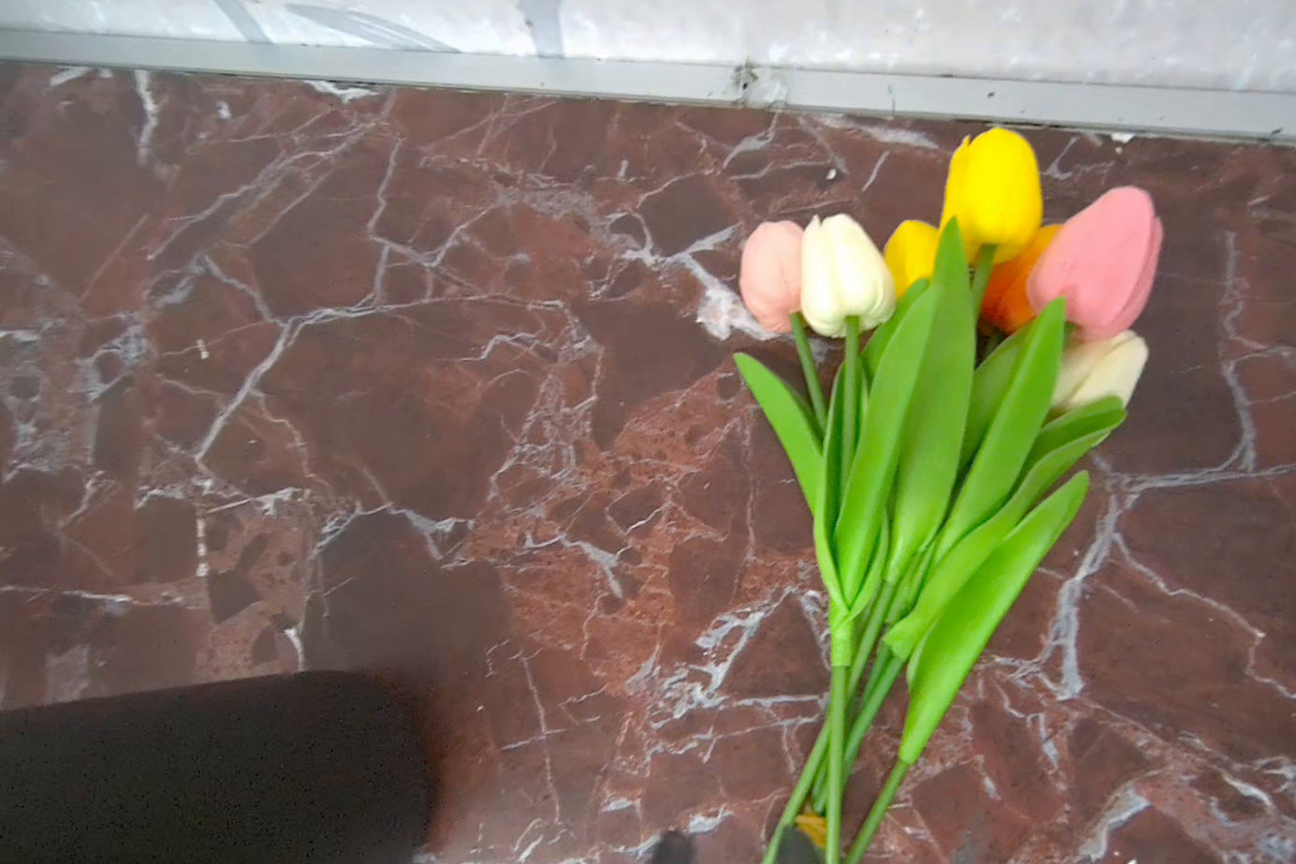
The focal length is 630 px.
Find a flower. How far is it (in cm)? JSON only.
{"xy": [847, 284], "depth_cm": 23.0}
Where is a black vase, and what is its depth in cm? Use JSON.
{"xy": [109, 855], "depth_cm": 15.4}
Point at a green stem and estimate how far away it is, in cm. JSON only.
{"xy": [809, 370], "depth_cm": 26.3}
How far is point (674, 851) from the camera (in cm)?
9.0
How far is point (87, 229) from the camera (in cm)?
37.0
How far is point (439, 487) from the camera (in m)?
0.298
